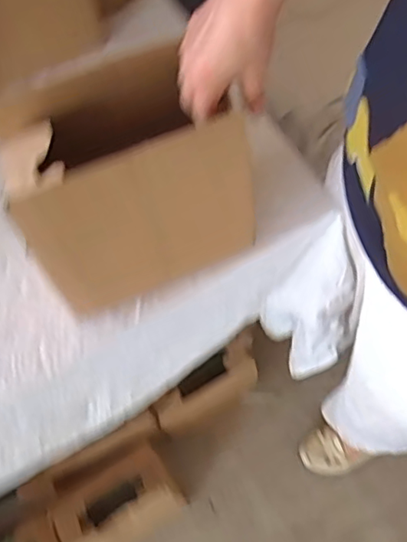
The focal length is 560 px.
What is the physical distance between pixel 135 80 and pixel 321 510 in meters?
1.001

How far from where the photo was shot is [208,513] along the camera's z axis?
1192 mm

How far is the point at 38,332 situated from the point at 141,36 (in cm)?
49.3

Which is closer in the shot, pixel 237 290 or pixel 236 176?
pixel 236 176

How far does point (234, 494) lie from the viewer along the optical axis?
121.7 centimetres

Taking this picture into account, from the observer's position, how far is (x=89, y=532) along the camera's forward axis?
104.8 centimetres

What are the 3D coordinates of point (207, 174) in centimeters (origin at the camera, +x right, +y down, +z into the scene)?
(0.5, -9.4, 55.5)

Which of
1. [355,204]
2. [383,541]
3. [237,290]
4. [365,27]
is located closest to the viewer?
[355,204]

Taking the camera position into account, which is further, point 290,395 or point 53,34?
point 290,395

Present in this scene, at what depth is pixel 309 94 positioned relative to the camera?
1.064 metres

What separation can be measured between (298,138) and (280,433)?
0.659m

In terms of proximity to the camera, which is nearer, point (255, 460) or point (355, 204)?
point (355, 204)

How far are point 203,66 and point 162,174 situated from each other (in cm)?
10.1

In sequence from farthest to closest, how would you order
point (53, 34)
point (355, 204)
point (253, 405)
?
point (253, 405)
point (53, 34)
point (355, 204)

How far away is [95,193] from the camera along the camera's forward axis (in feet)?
1.621

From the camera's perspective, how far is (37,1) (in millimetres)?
773

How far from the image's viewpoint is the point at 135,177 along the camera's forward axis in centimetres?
50.4

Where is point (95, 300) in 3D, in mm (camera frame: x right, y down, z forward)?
(-118, 33, 625)

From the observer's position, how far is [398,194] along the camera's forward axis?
0.353 m

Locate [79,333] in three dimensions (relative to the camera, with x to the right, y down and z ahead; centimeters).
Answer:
(-14.2, 7.3, 65.6)

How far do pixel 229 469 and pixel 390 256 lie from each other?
3.134 feet

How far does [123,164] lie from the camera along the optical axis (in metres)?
0.484

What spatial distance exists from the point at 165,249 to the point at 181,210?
5.6 centimetres
